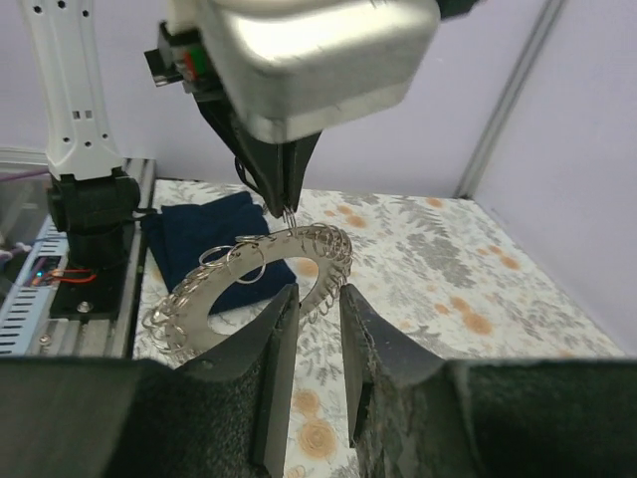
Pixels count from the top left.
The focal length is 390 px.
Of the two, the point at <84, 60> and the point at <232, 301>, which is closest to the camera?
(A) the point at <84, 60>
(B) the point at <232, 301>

(A)

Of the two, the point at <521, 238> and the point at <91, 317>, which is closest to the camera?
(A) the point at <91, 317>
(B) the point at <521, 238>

(A)

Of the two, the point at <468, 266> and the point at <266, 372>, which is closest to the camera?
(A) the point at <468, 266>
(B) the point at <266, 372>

(B)

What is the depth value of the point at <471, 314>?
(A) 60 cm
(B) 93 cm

(A)

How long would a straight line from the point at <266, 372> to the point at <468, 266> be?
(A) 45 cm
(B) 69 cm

(B)

